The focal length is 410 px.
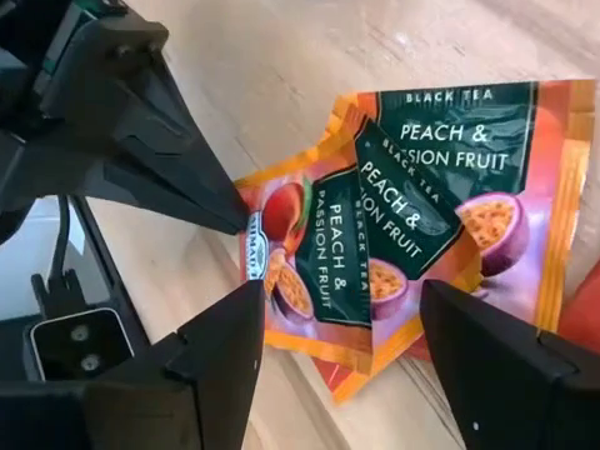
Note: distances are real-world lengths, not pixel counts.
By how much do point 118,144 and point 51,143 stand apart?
23mm

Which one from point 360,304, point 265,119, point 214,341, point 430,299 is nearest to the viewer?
point 214,341

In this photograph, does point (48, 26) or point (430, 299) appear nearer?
point (430, 299)

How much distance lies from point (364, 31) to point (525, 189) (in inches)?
2.73

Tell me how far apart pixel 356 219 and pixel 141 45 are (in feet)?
0.34

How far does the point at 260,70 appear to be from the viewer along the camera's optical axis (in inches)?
6.23

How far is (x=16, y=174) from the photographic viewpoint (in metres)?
0.14

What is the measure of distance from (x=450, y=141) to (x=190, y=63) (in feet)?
0.46

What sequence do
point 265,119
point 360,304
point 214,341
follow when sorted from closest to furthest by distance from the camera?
point 214,341, point 360,304, point 265,119

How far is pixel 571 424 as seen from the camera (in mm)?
54

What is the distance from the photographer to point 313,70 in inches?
5.48

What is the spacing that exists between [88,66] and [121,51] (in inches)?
0.52

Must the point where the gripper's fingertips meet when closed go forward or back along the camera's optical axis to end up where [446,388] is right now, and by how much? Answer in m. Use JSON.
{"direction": "back", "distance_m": 0.018}

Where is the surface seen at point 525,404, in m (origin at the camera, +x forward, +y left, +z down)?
(0.063, -0.036, 0.029)

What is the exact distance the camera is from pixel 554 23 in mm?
89

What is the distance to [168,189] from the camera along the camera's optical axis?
0.16m

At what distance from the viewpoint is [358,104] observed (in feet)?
0.40

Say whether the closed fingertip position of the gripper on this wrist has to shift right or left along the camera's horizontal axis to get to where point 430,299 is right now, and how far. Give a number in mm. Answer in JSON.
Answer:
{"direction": "right", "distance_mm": 19}

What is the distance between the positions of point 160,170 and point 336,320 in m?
0.09

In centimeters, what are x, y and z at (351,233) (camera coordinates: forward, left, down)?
(12.2, -1.6, 0.2)

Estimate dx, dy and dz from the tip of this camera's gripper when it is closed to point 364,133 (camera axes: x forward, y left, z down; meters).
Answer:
(0.010, -0.006, -0.046)

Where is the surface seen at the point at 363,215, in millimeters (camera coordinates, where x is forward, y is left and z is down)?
(118, -19, -3)

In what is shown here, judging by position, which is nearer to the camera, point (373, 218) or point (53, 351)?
point (373, 218)

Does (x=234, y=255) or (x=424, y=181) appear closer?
(x=424, y=181)

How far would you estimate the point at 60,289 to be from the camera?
242mm

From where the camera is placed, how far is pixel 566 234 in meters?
0.09

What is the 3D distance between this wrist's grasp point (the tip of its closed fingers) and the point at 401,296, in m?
0.02
